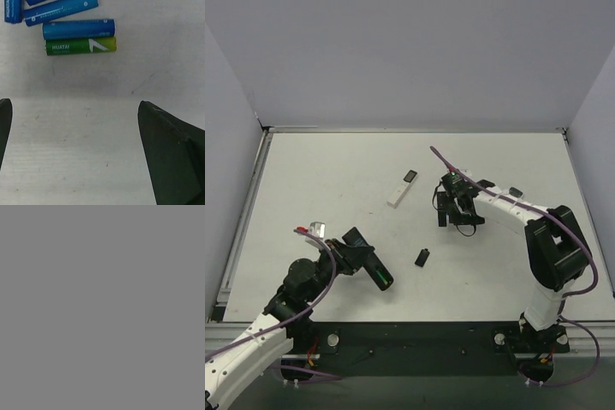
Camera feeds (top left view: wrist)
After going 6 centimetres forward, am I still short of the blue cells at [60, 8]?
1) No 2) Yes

1

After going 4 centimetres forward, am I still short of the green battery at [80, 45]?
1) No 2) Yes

1

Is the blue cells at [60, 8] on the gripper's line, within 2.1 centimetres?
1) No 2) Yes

1

